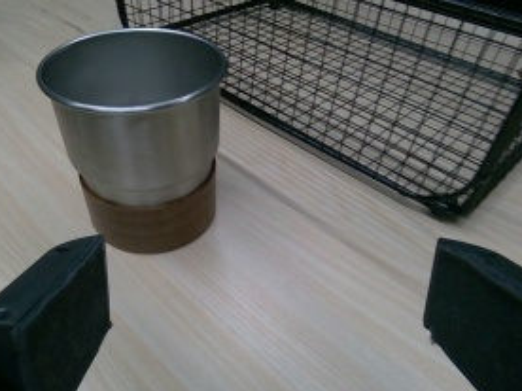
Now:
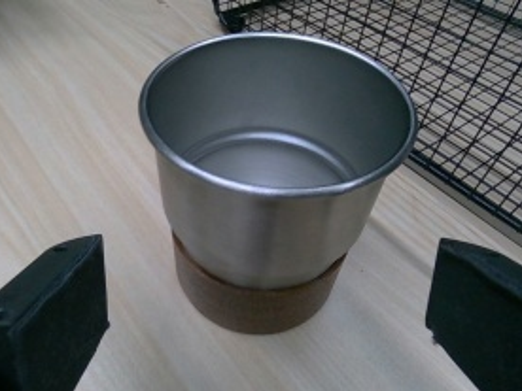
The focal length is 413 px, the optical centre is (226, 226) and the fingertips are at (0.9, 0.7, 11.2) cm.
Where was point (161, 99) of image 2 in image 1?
[56, 74]
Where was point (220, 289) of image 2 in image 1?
[115, 212]
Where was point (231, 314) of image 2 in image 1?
[130, 236]
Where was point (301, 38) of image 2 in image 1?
[156, 30]
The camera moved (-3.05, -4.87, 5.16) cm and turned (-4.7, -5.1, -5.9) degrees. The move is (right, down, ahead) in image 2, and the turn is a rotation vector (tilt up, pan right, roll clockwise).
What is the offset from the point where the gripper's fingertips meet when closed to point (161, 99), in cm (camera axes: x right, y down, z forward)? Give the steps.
Match in image 1: (56, 74)
Lens distortion: small
Without the rotation = (56, 74) rotated by (4.7, 5.1, 5.9) degrees = (110, 25)
Parallax in y = 25 - 99 = -74 px
Pixels from centre = 25 - 226 = -201 px
Depth = (focal length * move down - pixels from centre * move ahead) / parallax = (413 * (-4.87) - (-201) * 5.16) / (-74) = (-2011.31 - (-1037.16)) / (-74) = -974.15 / (-74) = 13.2 cm
Right of the camera = (x - centre x) * depth / focal length = (161 - 226) * 13.2 / 413 = -2.1 cm
Down from the camera = (y - centre y) * depth / focal length = (99 - 226) * 13.2 / 413 = -4.1 cm
Offset = (right, down, depth) - fingertips = (-2.1, -4.1, 13.2) - (0.9, 0.7, 11.2) = (-3.0, -4.8, 2.0) cm
If I closed now, would that point be between the fingertips? no
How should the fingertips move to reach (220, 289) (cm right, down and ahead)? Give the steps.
Match in image 1: (115, 212)
Lens distortion: small
Without the rotation = (115, 212) rotated by (4.7, 5.1, 5.9) degrees = (157, 169)
Parallax in y = 169 - 289 = -120 px
Pixels from centre = 169 - 226 = -57 px
Depth = (focal length * move down - pixels from centre * move ahead) / parallax = (413 * (-4.87) - (-57) * 5.16) / (-120) = (-2011.31 - (-294.12)) / (-120) = -1717.19 / (-120) = 14.3 cm
Right of the camera = (x - centre x) * depth / focal length = (220 - 226) * 14.3 / 413 = -0.2 cm
Down from the camera = (y - centre y) * depth / focal length = (289 - 226) * 14.3 / 413 = 2.2 cm
Offset = (right, down, depth) - fingertips = (-0.2, 2.2, 14.3) - (0.9, 0.7, 11.2) = (-1.1, 1.5, 3.1) cm
If I closed now, would that point be between the fingertips? no
